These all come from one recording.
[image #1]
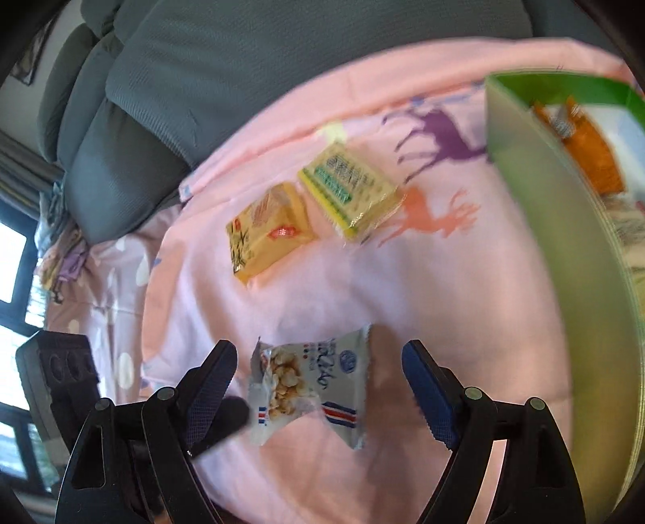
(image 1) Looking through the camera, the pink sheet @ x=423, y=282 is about 14.3 cm away.
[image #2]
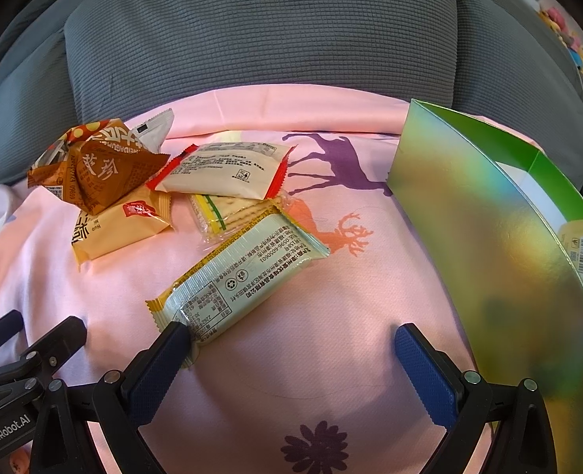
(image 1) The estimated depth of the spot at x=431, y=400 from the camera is 7.8 cm.
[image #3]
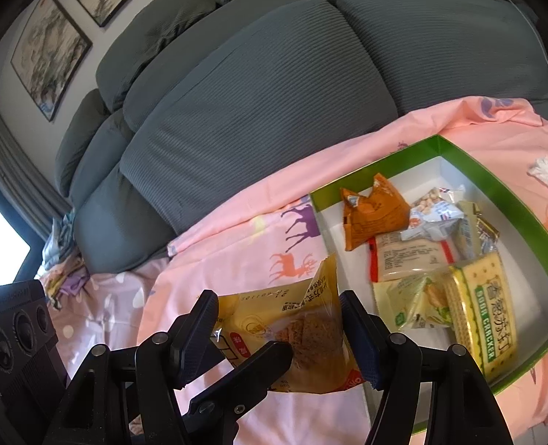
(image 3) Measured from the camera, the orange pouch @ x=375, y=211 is 22.3 cm away.
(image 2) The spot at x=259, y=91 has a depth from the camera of 24.4 cm.
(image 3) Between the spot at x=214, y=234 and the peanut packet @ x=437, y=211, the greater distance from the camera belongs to the spot at x=214, y=234.
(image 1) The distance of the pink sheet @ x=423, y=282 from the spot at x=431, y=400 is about 8.1 cm.
